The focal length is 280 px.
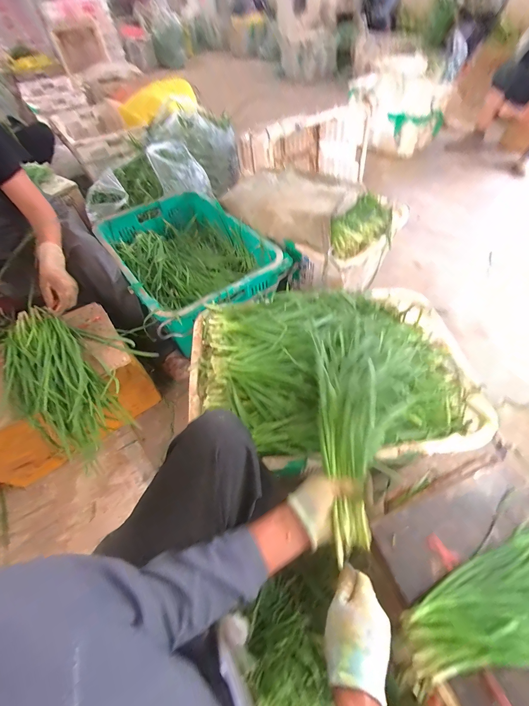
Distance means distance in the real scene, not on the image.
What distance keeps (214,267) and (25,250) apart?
58.6 cm

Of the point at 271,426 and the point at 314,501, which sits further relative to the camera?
the point at 271,426

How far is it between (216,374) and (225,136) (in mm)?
1791

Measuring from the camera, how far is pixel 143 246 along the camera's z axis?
3.773ft

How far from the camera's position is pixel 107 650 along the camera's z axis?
0.24 meters

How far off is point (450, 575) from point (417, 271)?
1328 mm

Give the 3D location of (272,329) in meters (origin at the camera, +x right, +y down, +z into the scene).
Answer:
(0.019, -0.058, 0.716)

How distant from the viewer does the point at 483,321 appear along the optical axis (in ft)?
4.12

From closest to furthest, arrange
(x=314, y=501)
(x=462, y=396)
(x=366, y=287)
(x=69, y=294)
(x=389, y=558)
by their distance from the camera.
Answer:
(x=314, y=501) < (x=389, y=558) < (x=462, y=396) < (x=69, y=294) < (x=366, y=287)

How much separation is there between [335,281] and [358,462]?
2.318ft

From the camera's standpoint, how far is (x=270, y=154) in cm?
144.4

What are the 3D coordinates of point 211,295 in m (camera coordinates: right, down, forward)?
(-0.157, -0.171, 0.840)

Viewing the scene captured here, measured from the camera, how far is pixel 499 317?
126.5 cm

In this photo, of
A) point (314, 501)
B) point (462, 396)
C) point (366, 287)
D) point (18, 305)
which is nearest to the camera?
point (314, 501)

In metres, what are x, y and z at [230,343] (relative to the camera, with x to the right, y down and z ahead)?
(-0.089, -0.024, 0.729)

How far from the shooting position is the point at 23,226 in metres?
0.85

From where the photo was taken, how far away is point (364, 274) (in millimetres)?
1120

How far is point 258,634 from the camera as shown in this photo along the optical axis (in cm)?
67.1

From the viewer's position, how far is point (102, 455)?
936 millimetres

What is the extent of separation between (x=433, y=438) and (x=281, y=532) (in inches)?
15.67

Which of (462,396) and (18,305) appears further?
(18,305)

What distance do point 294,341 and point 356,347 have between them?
15.2cm

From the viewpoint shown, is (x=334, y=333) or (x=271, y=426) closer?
(x=271, y=426)
